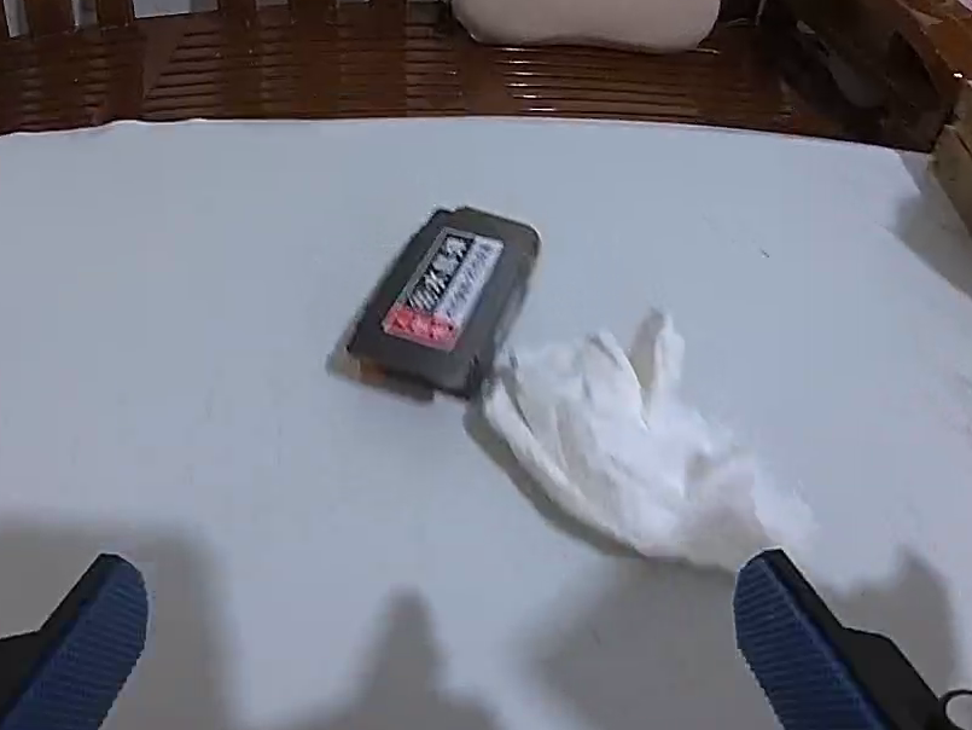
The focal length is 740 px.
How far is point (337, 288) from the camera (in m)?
0.334
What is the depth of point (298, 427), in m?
0.280
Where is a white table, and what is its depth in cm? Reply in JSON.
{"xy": [83, 410], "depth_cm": 27.9}
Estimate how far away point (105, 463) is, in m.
0.263
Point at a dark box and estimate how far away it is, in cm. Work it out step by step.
Position in the image: (446, 307)
Endpoints: (387, 270), (512, 323)
Apparent size = sqrt((512 - 387)**2 + (323 - 270)**2) = 136 px
Actual size ~ 5.6 cm
Distance from the camera = focal length * actual size / apparent size = 740 * 5.6 / 136 = 30.5 cm
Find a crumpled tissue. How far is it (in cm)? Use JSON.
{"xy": [628, 445], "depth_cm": 24.6}
